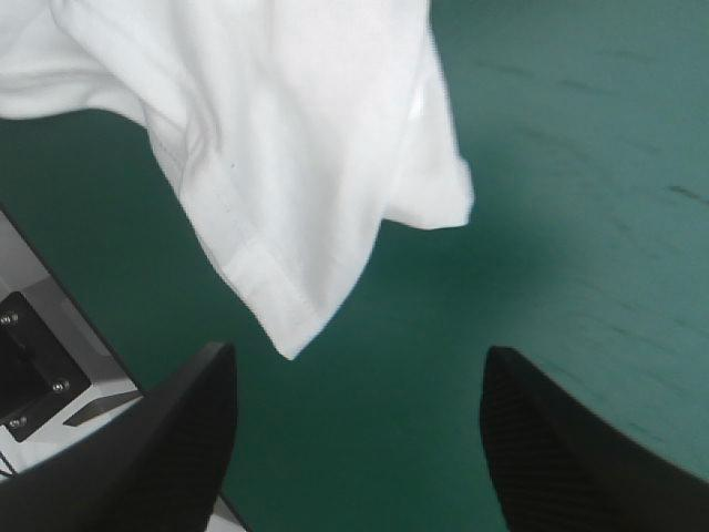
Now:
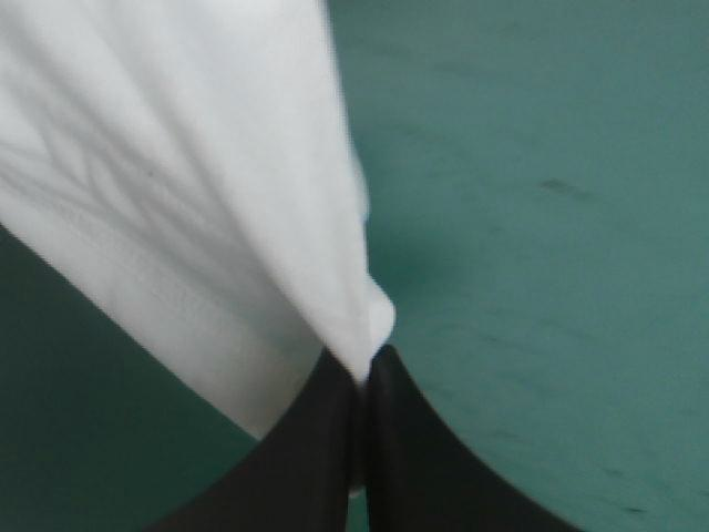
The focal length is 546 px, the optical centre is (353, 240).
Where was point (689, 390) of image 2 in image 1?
out of view
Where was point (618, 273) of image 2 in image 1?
out of view
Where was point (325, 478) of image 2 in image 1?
on the gripper
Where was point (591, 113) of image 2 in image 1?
out of view
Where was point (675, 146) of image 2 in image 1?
out of view
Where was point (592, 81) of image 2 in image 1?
out of view
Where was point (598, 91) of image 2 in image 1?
out of view
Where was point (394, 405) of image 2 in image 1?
on the gripper
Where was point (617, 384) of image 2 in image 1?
out of view
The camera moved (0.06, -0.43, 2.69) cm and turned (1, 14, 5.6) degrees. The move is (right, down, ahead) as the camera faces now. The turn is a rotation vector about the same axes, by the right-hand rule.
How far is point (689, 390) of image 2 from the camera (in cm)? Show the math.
In image 1: out of view, so can't triangulate
Estimated depth ≈ 20.3 cm
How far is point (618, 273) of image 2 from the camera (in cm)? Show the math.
In image 1: out of view, so can't triangulate
Estimated depth ≈ 18.9 cm
